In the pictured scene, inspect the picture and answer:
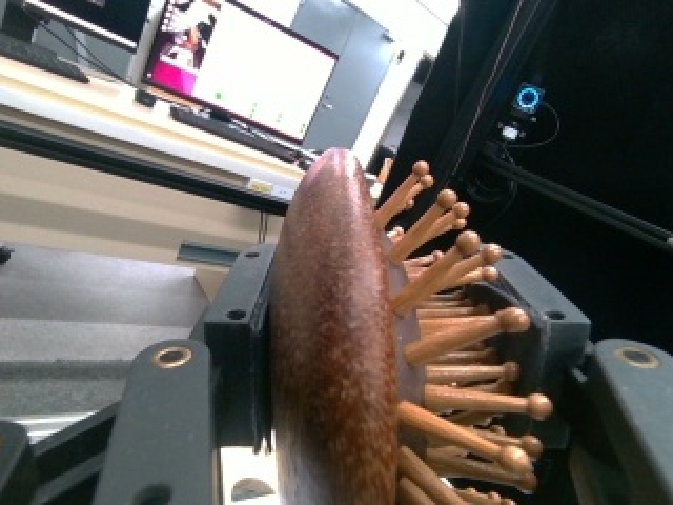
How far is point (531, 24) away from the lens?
1.224 m

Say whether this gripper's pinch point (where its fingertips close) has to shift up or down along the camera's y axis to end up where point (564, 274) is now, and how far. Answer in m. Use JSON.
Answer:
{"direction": "down", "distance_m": 0.053}

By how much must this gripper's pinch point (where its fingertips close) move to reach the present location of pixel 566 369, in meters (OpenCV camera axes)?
(0.033, 0.013, -0.032)

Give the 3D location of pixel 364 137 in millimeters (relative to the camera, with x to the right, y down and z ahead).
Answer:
(314, -1279, 5103)

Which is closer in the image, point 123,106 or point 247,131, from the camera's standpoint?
point 123,106

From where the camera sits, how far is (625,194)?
3.711ft

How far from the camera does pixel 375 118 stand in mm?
5072

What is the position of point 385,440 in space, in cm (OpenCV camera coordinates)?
(0.7, 2.6, 6.3)

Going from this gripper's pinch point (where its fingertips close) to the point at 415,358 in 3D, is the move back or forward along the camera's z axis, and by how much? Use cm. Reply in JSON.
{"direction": "back", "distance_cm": 2.9}

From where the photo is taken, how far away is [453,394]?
8.4cm

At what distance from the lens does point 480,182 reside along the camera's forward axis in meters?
1.444

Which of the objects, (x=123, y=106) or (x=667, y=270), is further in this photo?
(x=123, y=106)

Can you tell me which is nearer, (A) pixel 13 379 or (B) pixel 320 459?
(B) pixel 320 459

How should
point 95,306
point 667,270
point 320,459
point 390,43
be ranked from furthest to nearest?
1. point 390,43
2. point 95,306
3. point 667,270
4. point 320,459

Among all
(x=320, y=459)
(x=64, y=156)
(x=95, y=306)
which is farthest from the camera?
(x=95, y=306)

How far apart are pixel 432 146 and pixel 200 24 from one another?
2.755ft

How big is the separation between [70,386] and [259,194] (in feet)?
2.521

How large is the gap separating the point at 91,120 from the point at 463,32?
3.187 feet

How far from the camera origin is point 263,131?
5.571 feet

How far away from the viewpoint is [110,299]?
169.3 cm

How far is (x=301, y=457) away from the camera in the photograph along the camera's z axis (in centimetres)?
6.6

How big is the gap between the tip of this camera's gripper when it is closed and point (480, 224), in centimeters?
143.0

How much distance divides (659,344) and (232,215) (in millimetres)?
1194

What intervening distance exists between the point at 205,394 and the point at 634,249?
1259 millimetres

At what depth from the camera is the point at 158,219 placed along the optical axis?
1.349m

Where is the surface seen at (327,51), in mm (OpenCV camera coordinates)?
(-35, -731, 1657)

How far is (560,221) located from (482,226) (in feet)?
0.837
